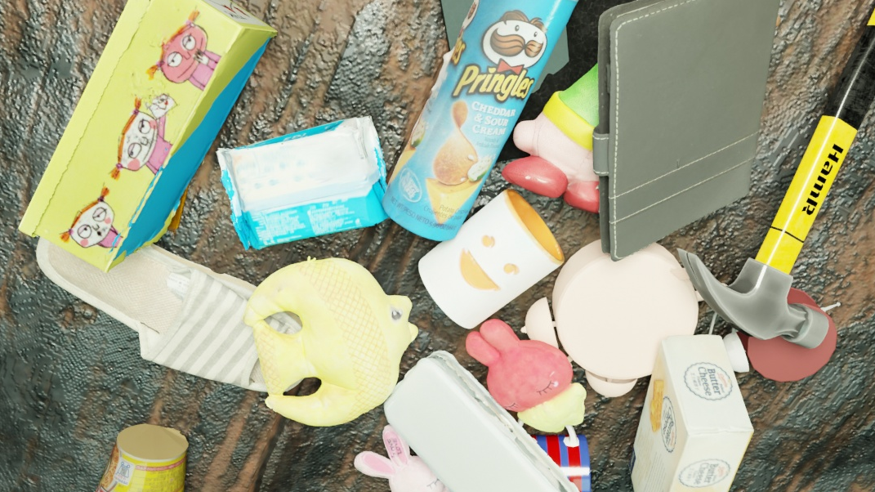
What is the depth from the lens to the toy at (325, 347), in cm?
70.2
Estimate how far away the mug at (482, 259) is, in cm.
67.1
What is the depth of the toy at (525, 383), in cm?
69.6
